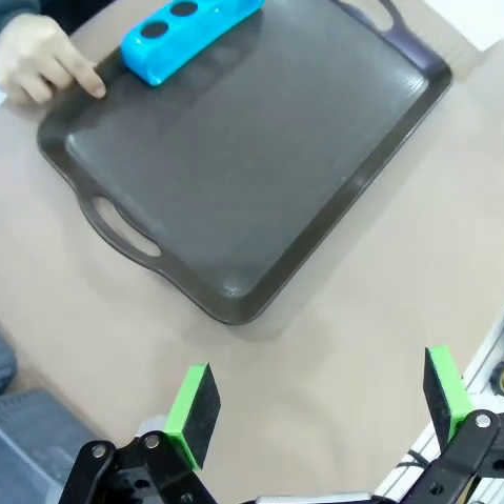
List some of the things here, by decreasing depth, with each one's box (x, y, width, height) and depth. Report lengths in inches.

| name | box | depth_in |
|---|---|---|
| dark gray serving tray | [38, 0, 413, 324] | 14.0 |
| blue plastic holder | [121, 0, 144, 86] | 12.0 |

